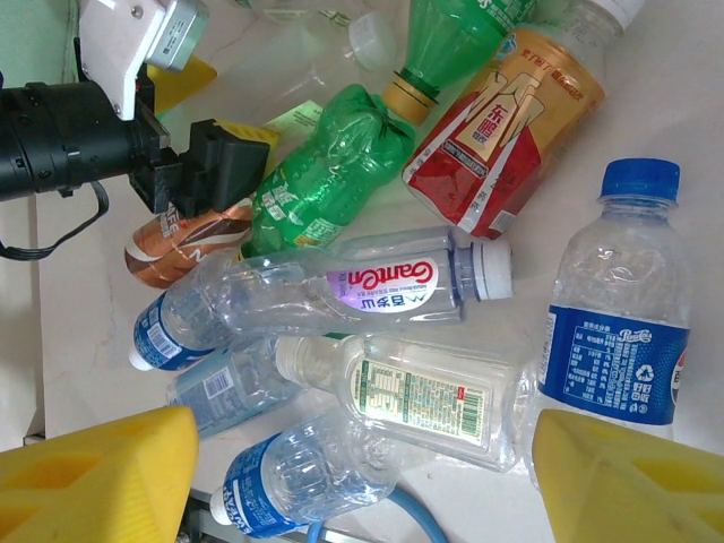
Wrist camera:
Q1. Which way in the image, up or down, should the robot move the white cap at (491, 255) to put it at the white label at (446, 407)?
A1. down

Q2. In which horizontal direction in the image must the blue-capped bottle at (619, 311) be moved to line up with the gripper?
A2. left

Q3. one word, left or right: which side of the blue-capped bottle is the white cap at (491, 255) on in the picture?
A3. left

Q4. Given the blue-capped bottle, is the white label down or up from it in the picture?
A4. down

